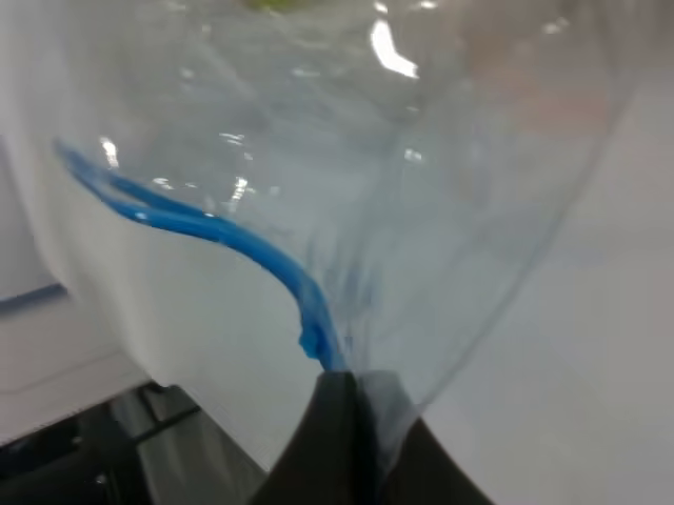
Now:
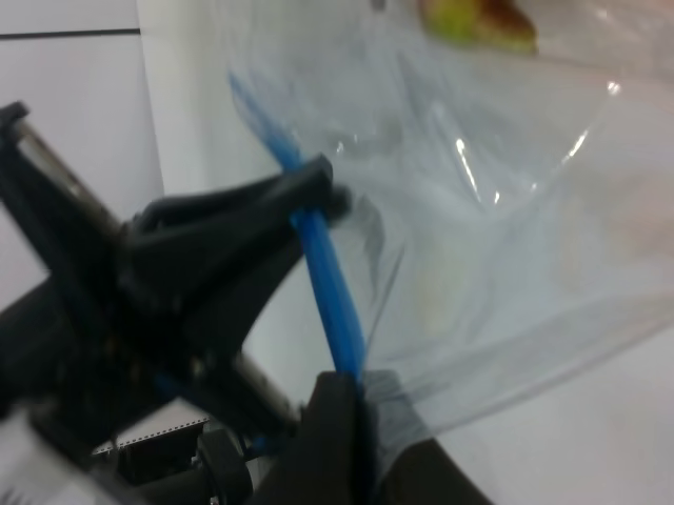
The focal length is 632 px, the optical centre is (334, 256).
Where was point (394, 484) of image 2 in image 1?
on the gripper
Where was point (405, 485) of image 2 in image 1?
on the gripper
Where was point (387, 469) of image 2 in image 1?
on the gripper
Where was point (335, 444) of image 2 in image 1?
on the gripper
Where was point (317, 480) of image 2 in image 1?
on the gripper
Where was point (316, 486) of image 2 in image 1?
on the gripper
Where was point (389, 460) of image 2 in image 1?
on the gripper
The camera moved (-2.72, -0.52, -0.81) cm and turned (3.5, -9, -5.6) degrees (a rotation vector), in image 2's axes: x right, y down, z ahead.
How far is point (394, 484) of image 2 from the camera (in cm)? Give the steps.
Match in image 1: it moves with the camera, so can't triangulate
Depth ≈ 8.1 cm
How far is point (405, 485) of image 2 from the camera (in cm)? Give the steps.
Match in image 1: it moves with the camera, so can't triangulate
Depth ≈ 8.1 cm
